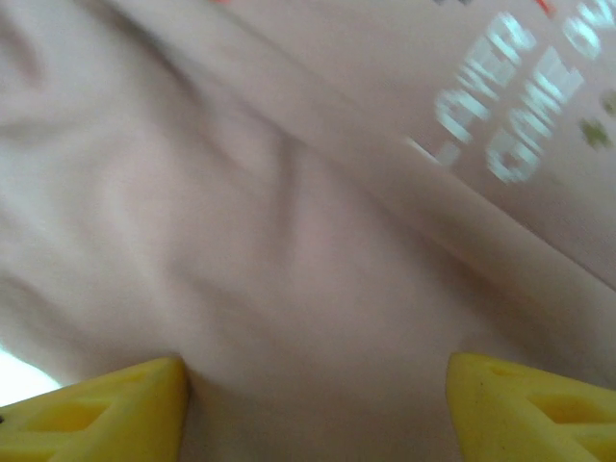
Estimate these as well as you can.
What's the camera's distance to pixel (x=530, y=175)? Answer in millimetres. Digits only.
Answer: 123
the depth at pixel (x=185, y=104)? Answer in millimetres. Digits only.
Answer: 108
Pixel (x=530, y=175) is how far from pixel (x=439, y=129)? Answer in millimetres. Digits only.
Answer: 34
